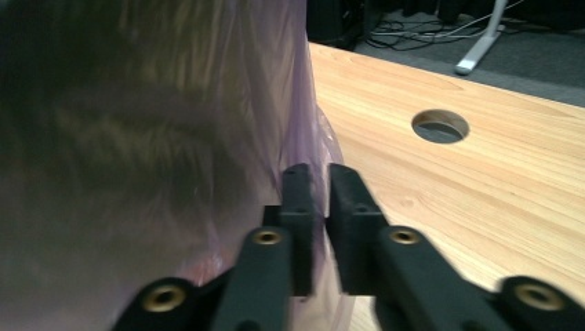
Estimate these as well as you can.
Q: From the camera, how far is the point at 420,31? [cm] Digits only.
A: 173.6
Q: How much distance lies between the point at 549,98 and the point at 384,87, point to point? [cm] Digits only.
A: 132.9
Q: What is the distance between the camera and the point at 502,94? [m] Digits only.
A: 0.299
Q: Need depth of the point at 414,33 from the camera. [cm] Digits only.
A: 172.8
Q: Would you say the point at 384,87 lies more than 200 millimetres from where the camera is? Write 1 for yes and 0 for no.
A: 1
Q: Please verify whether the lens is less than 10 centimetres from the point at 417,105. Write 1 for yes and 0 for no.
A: 0
